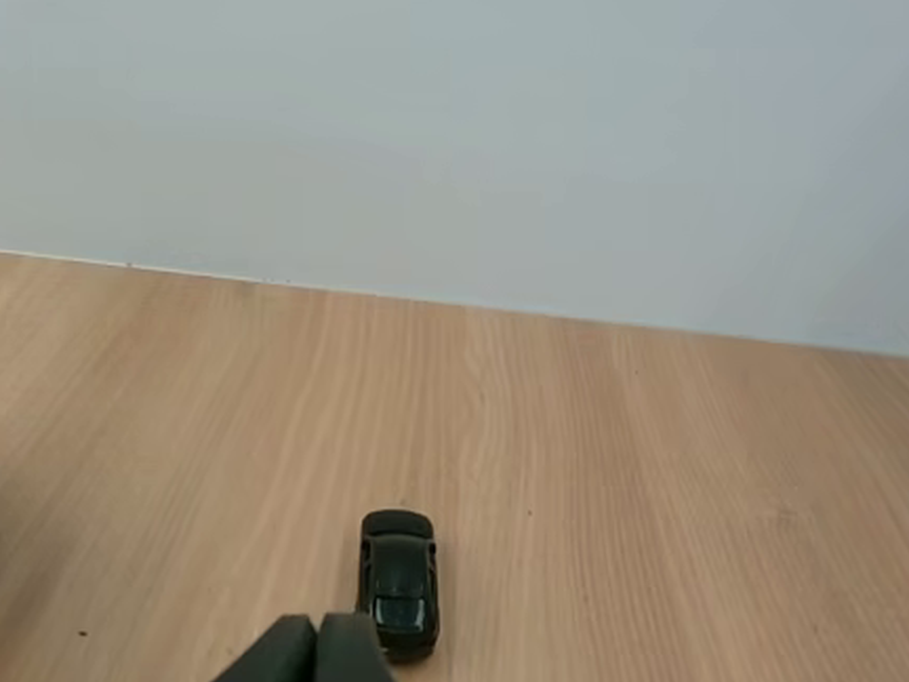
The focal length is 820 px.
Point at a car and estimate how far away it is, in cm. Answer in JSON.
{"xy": [398, 550], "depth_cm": 28.0}
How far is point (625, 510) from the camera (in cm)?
34.5
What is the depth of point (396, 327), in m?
0.455
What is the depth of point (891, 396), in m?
0.447
